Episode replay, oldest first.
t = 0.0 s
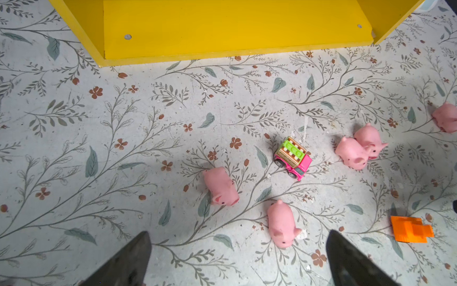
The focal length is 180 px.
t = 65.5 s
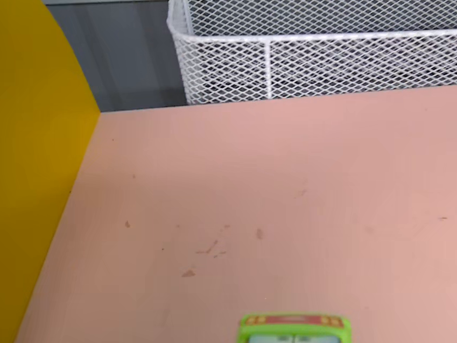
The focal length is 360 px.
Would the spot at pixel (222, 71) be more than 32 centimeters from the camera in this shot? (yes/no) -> No
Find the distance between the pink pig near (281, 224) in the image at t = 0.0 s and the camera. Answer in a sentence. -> The camera is 19.7 centimeters from the pink pig near (281, 224) in the image at t = 0.0 s.
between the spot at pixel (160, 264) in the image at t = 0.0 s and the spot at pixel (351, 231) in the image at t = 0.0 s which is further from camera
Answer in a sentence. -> The spot at pixel (351, 231) in the image at t = 0.0 s is further away.
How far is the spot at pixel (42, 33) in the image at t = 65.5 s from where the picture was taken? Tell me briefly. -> It's roughly 21.3 centimeters from the lens.
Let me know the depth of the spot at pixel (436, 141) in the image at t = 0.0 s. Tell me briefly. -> It's roughly 28.8 centimeters from the lens.
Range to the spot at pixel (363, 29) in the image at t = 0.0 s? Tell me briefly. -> 33.8 centimeters, roughly.
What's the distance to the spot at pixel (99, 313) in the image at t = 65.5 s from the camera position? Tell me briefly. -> Somewhere near 17.7 centimeters.
